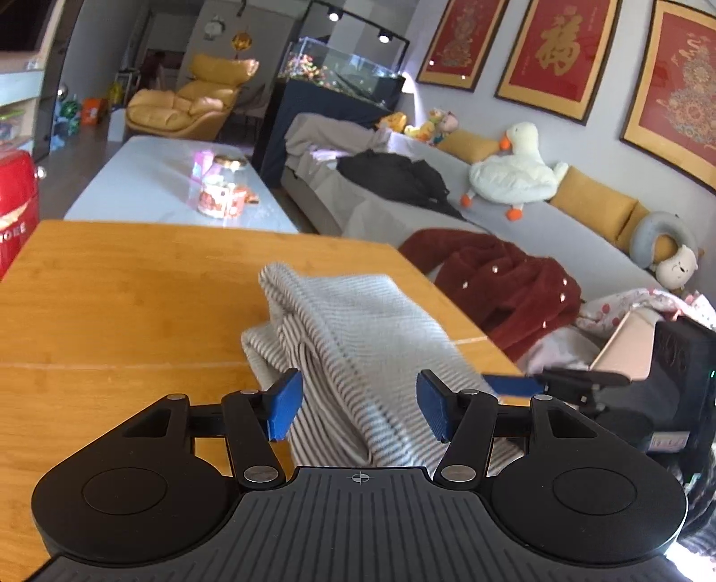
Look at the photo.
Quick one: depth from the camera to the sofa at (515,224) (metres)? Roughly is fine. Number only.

1.5

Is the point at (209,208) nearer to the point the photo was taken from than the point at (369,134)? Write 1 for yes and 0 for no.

1

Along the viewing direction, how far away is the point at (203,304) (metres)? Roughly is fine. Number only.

0.3

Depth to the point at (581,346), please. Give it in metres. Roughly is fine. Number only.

0.7

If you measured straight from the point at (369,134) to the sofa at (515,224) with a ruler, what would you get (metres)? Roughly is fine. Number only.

1.5

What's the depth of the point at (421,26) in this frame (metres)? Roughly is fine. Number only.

2.3

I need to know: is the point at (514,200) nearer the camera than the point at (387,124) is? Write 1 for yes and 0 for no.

1

